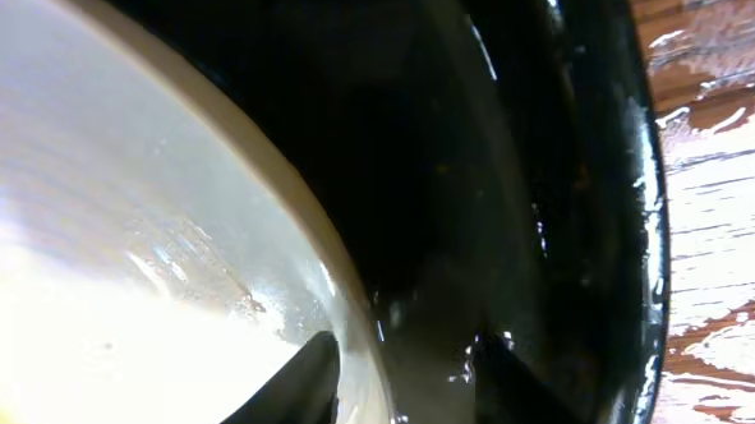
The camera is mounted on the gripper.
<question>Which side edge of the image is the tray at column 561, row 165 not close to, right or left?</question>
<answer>left</answer>
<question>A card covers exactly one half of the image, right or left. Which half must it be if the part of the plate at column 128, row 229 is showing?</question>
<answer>right</answer>
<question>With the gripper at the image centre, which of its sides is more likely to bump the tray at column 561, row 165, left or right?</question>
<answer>right</answer>
